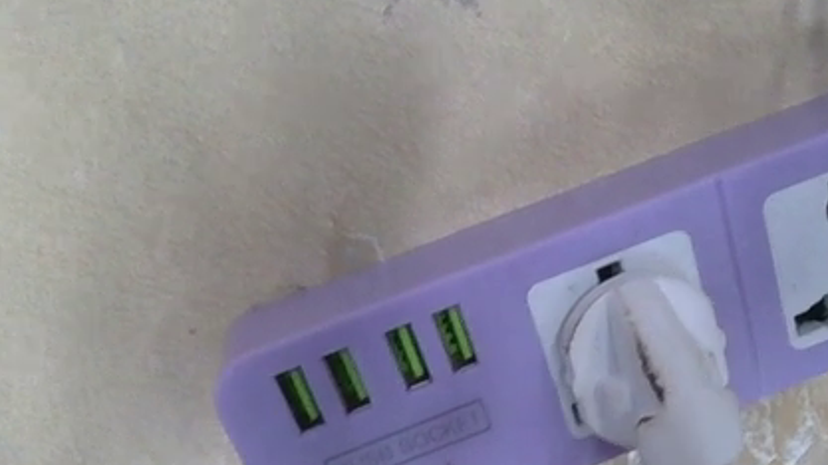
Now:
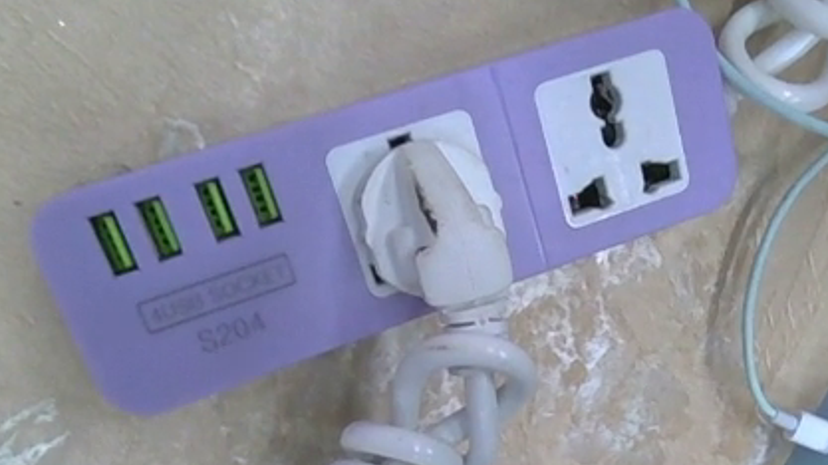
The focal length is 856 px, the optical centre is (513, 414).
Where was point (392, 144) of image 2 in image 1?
[601, 275]
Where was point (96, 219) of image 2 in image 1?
[282, 376]
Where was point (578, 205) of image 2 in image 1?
[803, 322]
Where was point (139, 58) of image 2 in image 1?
[317, 172]
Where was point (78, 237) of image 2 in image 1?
[264, 396]
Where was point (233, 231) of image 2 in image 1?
[424, 376]
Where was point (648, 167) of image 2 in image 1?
out of view
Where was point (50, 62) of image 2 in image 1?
[224, 183]
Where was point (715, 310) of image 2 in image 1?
out of view
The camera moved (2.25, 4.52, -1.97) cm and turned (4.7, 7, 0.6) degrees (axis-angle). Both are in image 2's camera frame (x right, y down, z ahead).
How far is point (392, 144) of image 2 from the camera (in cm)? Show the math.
Same point in image 1: (601, 275)
Lens distortion: small
Corrected for the turn = (601, 275) rotated by (-4.7, -7, -0.6) degrees = (495, 347)
Parallax in y = 347 − 144 = 203 px
Pixels from centre = 347 − 414 = -67 px
Depth = (focal length × move down − pixels from centre × move ahead) ÷ parallax = (856 × 4.52 − (-67) × (-1.97)) ÷ 203 = (3869.12 − 131.99) ÷ 203 = 3737.13 ÷ 203 = 18.4 cm
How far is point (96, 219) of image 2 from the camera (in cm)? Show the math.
Same point in image 1: (282, 376)
Lens distortion: small
Corrected for the turn = (282, 376) rotated by (-4.7, -7, -0.6) degrees = (165, 449)
Parallax in y = 449 − 219 = 230 px
Pixels from centre = 449 − 414 = 35 px
Depth = (focal length × move down − pixels from centre × move ahead) ÷ parallax = (856 × 4.52 − 35 × (-1.97)) ÷ 230 = (3869.12 − (-68.95)) ÷ 230 = 3938.07 ÷ 230 = 17.1 cm
